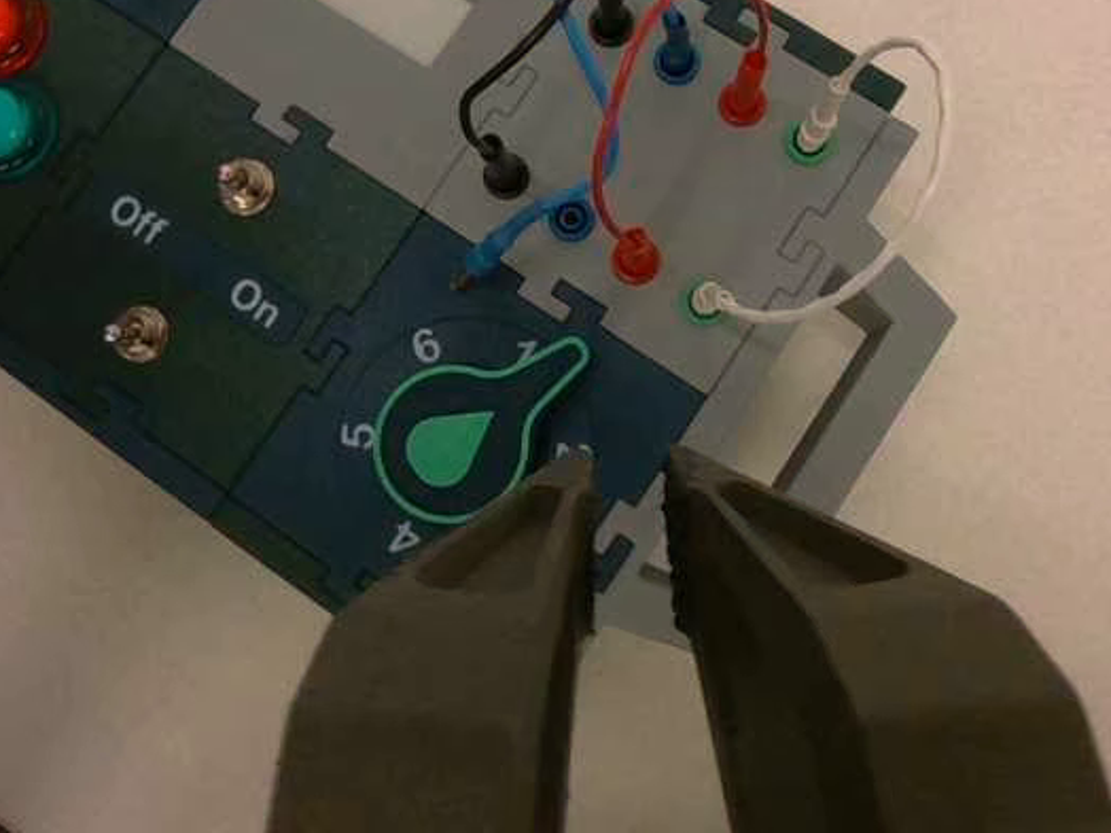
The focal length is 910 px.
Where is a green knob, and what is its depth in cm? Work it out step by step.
Location: (461, 439)
Edges: (382, 488), (586, 343)
Apparent size = sqrt((586 - 382)**2 + (488 - 343)**2) = 250 px
Actual size ~ 6.5 cm
Depth = focal length * actual size / apparent size = 910 * 6.5 / 250 = 23.7 cm
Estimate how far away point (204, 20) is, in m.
0.279
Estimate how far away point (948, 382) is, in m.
0.334
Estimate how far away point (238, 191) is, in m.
0.266
